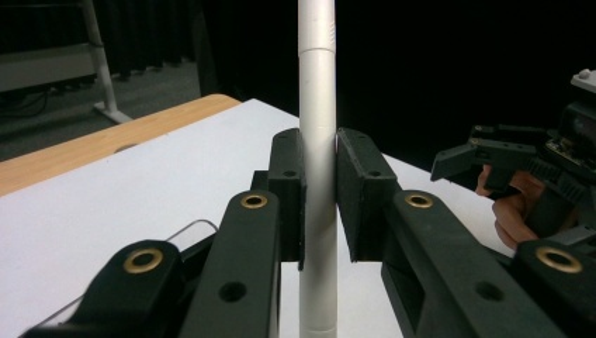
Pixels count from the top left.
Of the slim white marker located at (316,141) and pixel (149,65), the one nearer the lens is the slim white marker located at (316,141).
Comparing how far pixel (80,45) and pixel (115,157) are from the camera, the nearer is pixel (115,157).
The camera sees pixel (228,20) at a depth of 1.25 m.
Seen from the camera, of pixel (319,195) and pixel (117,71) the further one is pixel (117,71).
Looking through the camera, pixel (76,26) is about 1.78 m away.
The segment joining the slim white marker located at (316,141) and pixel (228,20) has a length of 1.32 m.
